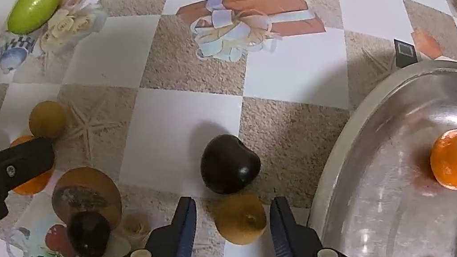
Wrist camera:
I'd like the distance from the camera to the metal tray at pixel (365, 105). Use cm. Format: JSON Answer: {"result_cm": 12.4}
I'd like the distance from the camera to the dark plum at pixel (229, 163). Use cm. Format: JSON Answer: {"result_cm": 12.9}
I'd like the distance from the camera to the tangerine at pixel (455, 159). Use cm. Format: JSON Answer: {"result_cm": 11.8}
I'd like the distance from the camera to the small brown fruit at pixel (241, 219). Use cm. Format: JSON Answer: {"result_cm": 12.4}
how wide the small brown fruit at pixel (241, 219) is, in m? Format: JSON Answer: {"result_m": 0.025}
